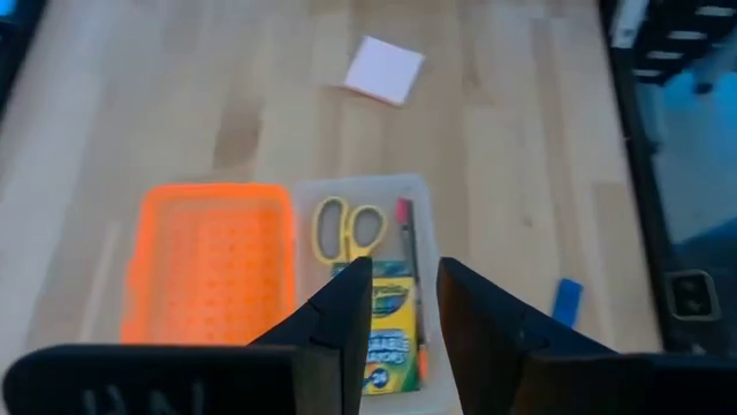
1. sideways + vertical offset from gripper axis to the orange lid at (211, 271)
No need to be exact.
17 cm left, 12 cm down
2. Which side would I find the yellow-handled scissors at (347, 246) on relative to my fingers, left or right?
Left
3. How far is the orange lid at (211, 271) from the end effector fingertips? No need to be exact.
Approximately 30 cm
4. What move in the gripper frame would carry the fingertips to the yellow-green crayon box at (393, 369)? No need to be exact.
1 cm right, 18 cm down, 15 cm forward
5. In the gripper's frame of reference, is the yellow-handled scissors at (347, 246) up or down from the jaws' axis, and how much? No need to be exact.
10 cm down
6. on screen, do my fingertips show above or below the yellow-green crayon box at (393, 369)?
Above
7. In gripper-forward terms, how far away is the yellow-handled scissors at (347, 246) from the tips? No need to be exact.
Approximately 24 cm
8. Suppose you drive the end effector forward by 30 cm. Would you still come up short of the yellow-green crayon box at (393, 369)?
No
